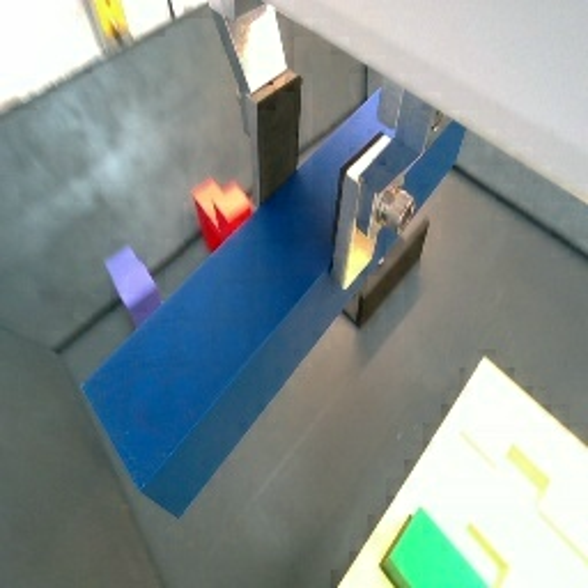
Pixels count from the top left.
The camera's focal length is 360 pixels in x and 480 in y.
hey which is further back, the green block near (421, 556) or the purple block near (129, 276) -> purple block
